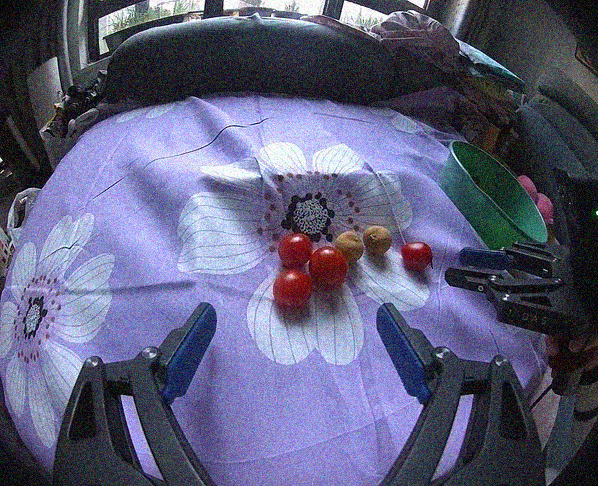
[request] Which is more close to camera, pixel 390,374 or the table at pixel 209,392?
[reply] table at pixel 209,392
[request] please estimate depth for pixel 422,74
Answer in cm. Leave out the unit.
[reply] 45.1
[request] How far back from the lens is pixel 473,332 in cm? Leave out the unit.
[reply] 15.5
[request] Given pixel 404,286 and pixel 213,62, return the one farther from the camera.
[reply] pixel 213,62
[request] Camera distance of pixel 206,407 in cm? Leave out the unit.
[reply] 9.2
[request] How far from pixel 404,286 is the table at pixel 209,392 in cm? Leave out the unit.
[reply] 17.4
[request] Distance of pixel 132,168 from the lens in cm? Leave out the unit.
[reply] 21.5
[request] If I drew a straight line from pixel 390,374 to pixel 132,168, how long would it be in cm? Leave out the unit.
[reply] 33.8
